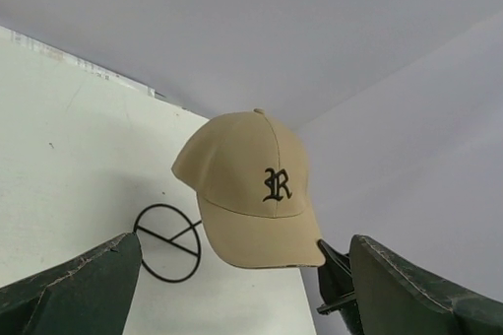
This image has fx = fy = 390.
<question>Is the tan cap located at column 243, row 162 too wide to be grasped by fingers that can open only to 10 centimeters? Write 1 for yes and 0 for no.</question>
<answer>1</answer>
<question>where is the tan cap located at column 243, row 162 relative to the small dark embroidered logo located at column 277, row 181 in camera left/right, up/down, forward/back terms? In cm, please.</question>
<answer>left 4.2, then up 2.4, then back 0.6</answer>
